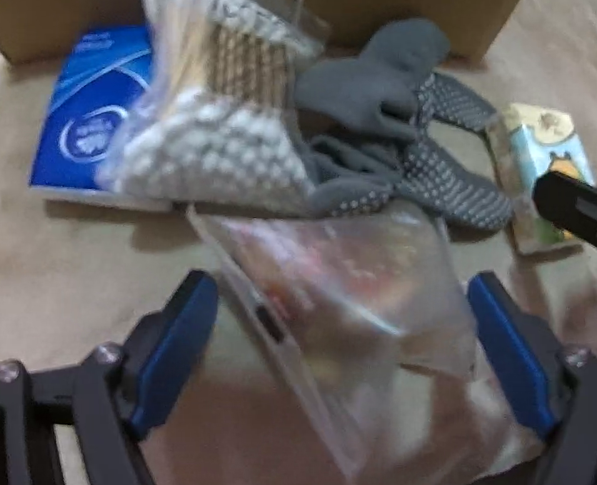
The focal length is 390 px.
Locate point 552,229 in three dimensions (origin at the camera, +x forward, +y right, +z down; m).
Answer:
(0.129, 0.101, -0.002)

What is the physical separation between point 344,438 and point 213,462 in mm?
43

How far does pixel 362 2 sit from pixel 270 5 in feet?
0.140

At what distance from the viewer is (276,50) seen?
0.112m

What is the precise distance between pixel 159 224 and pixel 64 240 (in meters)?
0.037

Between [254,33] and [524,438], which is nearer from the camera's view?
[254,33]

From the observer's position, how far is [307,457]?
11.3 centimetres

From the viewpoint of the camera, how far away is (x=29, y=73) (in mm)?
135

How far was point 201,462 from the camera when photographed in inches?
4.22

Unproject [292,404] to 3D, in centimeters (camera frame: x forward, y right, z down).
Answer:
(11.7, -0.3, 5.3)

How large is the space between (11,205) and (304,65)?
0.404ft

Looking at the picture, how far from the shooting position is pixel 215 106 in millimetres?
93

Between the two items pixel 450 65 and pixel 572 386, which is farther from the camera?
pixel 450 65

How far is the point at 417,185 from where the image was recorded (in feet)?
0.406

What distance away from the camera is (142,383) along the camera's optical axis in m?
0.075

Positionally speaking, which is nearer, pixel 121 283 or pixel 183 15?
pixel 183 15

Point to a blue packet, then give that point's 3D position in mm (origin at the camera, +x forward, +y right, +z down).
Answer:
[98, 112], at (112, -69, -40)

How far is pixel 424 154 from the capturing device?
0.130 meters
